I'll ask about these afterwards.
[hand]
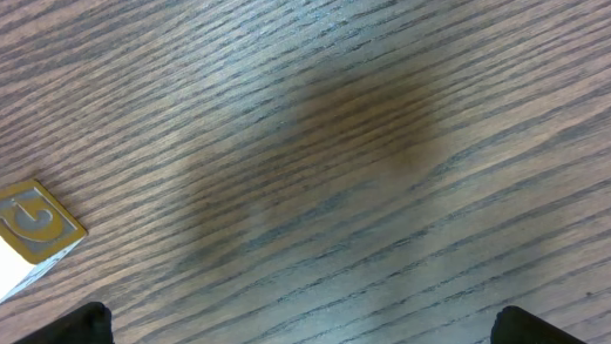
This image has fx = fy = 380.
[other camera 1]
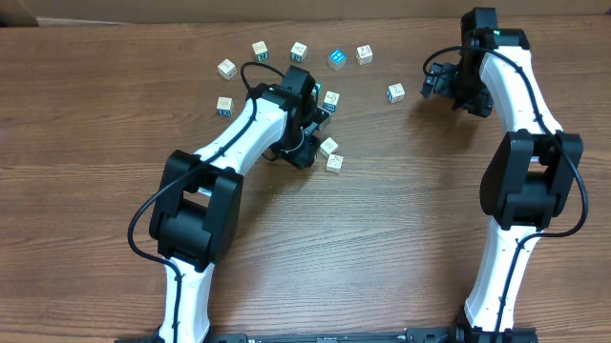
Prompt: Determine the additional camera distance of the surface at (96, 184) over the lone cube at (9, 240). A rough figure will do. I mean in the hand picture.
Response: 1 inch.

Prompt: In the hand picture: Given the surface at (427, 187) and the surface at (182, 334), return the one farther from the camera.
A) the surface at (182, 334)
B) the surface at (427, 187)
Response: A

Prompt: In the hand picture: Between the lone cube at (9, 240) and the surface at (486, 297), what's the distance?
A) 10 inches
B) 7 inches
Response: B

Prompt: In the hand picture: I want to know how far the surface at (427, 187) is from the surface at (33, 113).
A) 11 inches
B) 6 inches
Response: B

